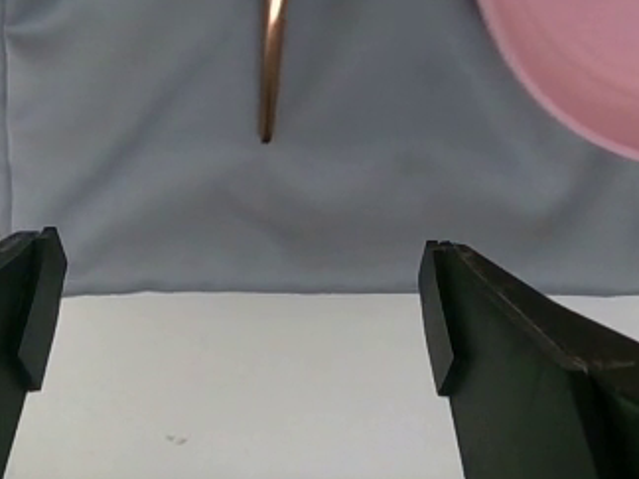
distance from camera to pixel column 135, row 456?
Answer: The camera is 35.5 cm from pixel column 135, row 456.
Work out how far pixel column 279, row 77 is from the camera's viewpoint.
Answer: About 24.9 cm from the camera.
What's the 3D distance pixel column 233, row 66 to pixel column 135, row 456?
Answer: Straight line: 19.7 cm.
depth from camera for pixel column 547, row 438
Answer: Roughly 9.4 cm.
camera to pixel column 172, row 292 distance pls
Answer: I'd estimate 28.2 cm.
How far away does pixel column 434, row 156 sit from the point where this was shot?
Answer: Roughly 27.1 cm.
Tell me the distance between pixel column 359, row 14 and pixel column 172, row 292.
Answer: About 11.9 cm.
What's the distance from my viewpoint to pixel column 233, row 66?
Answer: Close to 24.5 cm.
